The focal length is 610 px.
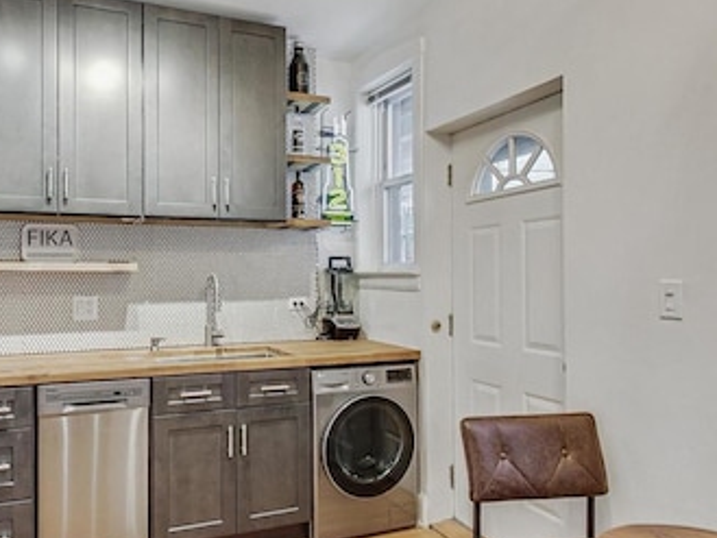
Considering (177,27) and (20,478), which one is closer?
(20,478)

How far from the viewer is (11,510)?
2.27 m

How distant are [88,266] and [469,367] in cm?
195

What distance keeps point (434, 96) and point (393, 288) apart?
1.06 meters

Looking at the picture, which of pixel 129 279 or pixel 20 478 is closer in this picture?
pixel 20 478

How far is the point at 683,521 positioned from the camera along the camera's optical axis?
1.96 m

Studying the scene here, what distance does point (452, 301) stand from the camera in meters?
3.18

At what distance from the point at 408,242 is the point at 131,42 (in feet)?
6.08

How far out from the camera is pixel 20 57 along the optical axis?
8.73 ft

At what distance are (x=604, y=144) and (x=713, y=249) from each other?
0.55 m

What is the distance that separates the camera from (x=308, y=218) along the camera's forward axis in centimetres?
351

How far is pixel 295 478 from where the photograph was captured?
2905 mm

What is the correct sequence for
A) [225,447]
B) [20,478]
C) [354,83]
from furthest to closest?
[354,83], [225,447], [20,478]

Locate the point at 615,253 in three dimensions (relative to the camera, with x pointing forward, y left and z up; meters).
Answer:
(2.22, -0.86, 0.05)

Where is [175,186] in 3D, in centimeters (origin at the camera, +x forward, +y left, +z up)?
(301, 94, 42)

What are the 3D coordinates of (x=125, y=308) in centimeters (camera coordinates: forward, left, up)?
(318, 129, -22)

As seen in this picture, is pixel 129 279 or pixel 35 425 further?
pixel 129 279

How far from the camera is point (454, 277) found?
317 cm

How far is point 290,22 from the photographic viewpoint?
3375 millimetres

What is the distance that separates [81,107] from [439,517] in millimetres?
2760

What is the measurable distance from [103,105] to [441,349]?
6.83ft

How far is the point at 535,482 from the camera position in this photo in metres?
2.09

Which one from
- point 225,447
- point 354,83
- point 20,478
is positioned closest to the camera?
point 20,478
